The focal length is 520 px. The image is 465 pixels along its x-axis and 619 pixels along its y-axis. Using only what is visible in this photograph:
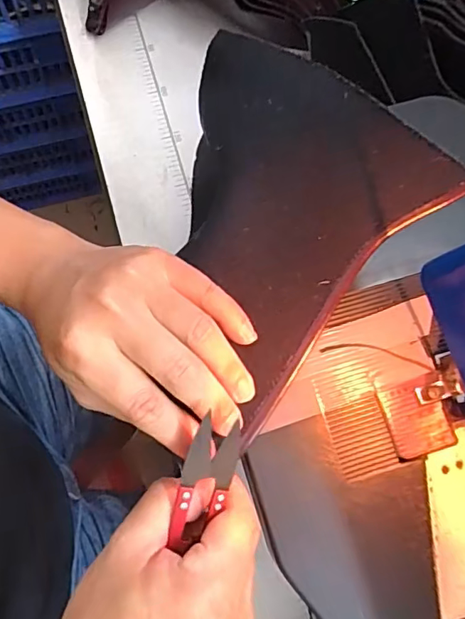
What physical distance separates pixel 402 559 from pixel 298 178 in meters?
0.183

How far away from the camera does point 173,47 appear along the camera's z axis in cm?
47.8

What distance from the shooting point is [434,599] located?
0.254m

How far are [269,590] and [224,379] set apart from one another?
0.247 meters

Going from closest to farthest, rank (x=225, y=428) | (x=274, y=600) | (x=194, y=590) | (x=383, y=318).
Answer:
(x=194, y=590) → (x=225, y=428) → (x=383, y=318) → (x=274, y=600)

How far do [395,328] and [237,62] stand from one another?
0.550ft

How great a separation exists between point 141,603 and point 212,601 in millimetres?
28

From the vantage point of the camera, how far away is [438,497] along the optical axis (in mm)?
259

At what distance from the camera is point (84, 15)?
1.529 feet

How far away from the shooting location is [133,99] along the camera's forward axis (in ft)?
1.563

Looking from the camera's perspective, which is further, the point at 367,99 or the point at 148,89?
the point at 148,89

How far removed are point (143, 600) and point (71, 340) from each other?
104mm

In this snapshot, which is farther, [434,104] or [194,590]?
[434,104]

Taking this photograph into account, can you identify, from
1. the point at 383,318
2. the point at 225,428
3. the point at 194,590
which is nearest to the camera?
the point at 194,590

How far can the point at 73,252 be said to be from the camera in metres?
0.261

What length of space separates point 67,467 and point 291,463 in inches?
12.84

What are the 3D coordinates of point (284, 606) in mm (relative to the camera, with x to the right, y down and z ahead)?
(34, 216, 410)

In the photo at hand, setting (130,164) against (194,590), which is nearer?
(194,590)

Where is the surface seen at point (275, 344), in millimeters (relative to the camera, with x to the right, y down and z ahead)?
(19, 15, 259)

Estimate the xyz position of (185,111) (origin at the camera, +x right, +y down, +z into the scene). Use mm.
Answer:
(-46, -188, 467)

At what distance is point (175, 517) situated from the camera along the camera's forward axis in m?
0.231

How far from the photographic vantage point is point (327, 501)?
0.255 metres

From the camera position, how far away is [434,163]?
9.87 inches
